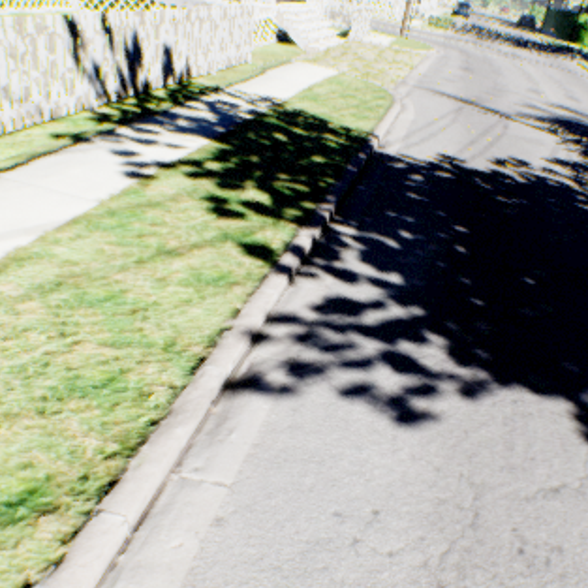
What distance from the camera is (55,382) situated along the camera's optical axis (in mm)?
3742

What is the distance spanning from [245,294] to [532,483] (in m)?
2.70

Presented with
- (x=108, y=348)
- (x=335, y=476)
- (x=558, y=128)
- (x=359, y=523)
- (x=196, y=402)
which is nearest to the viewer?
(x=359, y=523)

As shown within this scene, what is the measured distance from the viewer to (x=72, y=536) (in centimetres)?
276

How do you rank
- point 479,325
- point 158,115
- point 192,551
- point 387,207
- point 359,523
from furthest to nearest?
point 158,115, point 387,207, point 479,325, point 359,523, point 192,551

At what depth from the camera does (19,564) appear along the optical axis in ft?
8.54

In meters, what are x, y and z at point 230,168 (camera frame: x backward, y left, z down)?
(-8.02, 0.78, -1.55)

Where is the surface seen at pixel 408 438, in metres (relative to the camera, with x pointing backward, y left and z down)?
(-3.86, -0.77, 0.97)

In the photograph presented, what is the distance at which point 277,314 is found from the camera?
510 centimetres

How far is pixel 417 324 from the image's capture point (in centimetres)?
529

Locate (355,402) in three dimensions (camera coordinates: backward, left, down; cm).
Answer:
(-414, -44, 78)

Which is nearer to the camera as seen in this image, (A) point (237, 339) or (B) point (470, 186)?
(A) point (237, 339)

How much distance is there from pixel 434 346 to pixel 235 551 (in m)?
2.67

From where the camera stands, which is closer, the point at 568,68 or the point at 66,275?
the point at 66,275

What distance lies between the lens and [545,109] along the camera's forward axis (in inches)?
731

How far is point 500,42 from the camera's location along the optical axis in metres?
45.4

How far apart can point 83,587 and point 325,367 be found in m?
2.36

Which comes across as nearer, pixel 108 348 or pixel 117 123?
pixel 108 348

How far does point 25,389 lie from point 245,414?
51.0 inches

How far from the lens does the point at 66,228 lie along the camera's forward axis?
5.70 meters

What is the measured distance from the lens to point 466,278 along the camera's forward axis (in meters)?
6.33

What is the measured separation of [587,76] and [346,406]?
3559cm

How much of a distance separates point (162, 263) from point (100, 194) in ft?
5.45
